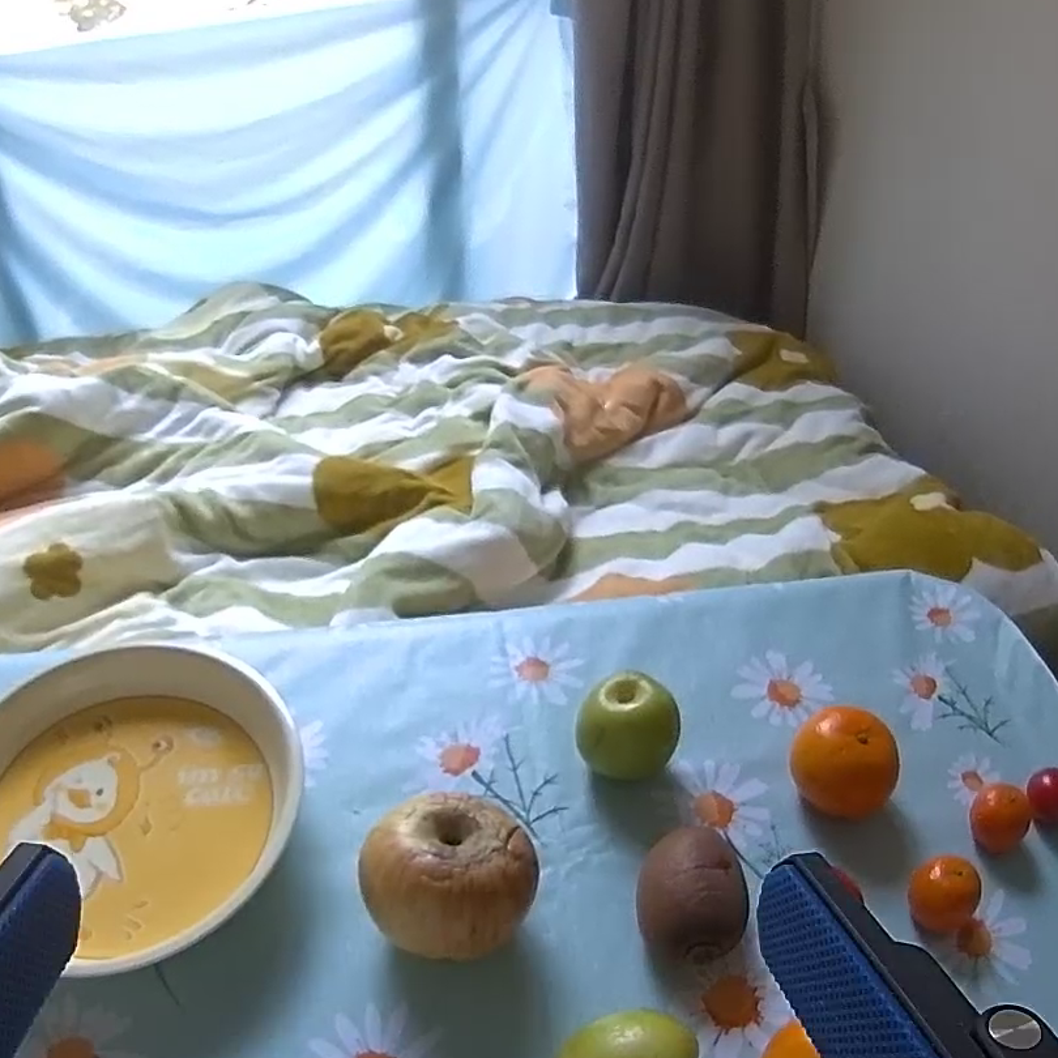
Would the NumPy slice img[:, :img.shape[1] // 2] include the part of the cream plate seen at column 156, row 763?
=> yes
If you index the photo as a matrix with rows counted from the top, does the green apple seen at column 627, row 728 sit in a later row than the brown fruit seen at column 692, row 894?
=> no
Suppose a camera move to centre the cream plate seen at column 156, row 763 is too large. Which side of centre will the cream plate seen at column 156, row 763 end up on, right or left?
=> right
